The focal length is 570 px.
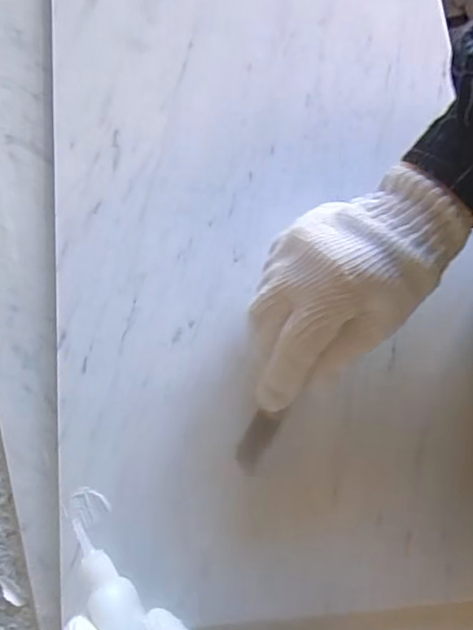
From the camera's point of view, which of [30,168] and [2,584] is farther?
[30,168]

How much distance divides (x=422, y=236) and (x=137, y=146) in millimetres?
219

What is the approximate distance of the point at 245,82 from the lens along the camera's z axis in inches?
17.88

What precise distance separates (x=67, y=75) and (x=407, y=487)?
0.38 meters

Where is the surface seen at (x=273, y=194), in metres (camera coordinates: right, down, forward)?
(0.026, -0.081, 0.418)

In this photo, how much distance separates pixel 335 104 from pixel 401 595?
34.8cm

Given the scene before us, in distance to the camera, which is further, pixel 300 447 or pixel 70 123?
pixel 70 123

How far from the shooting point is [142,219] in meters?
0.41

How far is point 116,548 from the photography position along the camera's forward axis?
322mm

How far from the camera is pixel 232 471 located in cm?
35.4

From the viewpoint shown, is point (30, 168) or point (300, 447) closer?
point (300, 447)

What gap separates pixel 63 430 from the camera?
0.35 meters

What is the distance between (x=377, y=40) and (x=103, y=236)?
0.26m

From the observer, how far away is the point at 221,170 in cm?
42.4

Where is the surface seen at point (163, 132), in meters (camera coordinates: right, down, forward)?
(-0.054, -0.127, 0.433)

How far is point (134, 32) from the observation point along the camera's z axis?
18.11 inches

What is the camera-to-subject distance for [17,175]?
42.3 cm

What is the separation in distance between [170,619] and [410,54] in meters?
0.43

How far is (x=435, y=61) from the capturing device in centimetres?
46.1

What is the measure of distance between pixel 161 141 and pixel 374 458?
0.27m

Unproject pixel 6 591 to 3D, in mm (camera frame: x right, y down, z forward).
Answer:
(-142, 172, 329)
